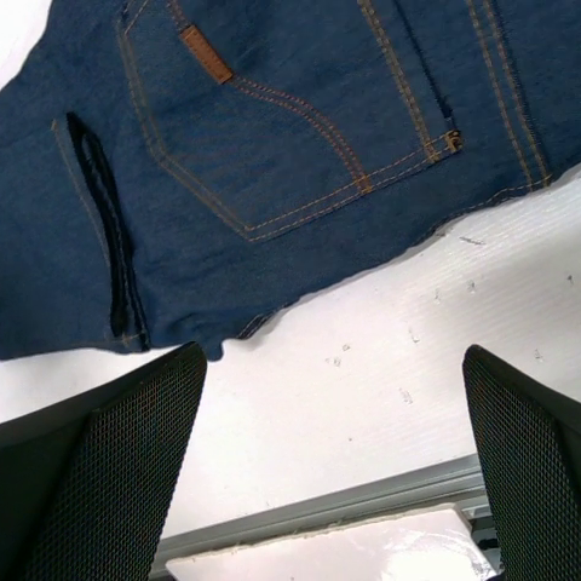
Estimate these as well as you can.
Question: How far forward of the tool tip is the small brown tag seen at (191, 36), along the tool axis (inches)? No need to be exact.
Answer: 7 in

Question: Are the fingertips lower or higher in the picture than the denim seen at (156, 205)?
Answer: lower

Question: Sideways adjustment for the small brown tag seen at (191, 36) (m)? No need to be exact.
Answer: left by 0.08 m

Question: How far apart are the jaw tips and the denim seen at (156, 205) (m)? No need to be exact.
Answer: 0.21 m

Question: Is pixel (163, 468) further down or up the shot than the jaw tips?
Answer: down

